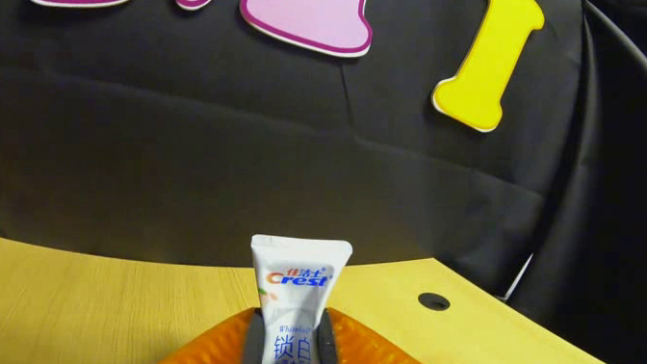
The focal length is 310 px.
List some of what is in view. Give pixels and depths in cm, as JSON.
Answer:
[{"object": "toothpaste", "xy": [296, 322], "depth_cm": 12.0}]

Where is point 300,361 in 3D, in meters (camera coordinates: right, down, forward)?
(-0.007, 0.084, 0.107)

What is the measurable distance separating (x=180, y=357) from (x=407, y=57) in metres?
0.398

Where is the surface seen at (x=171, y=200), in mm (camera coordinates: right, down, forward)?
(-169, 25, 316)

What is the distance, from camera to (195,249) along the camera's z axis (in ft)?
1.205

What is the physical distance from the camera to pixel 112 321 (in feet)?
0.753

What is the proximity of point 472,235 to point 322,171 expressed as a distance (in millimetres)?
428

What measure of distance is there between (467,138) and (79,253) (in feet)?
2.017

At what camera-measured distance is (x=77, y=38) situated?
183mm

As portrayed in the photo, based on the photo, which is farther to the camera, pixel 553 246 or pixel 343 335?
pixel 553 246

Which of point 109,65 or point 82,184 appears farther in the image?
point 82,184

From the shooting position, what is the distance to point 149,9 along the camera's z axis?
0.203 meters

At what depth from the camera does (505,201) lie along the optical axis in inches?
23.80

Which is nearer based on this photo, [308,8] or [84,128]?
[84,128]

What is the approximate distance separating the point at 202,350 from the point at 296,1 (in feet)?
1.057

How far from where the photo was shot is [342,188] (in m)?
0.397

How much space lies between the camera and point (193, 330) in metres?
0.264

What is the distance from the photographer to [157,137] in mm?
272
